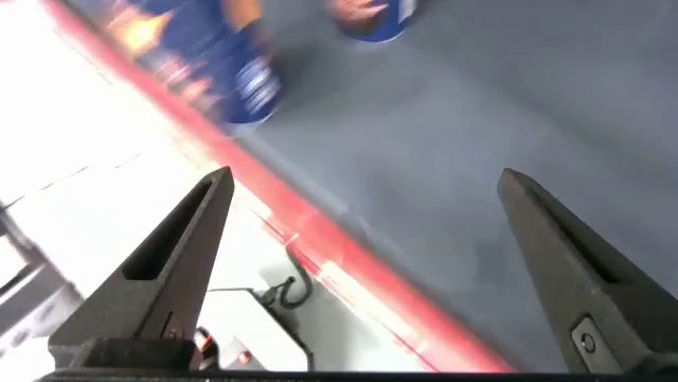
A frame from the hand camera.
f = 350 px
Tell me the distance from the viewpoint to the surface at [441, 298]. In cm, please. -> around 19.2 cm
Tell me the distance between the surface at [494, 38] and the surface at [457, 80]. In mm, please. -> around 47 mm
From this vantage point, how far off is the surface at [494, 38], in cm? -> around 25.3 cm
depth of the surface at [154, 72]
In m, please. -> around 0.279 m
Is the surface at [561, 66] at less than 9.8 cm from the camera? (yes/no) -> no
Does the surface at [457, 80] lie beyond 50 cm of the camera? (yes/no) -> no
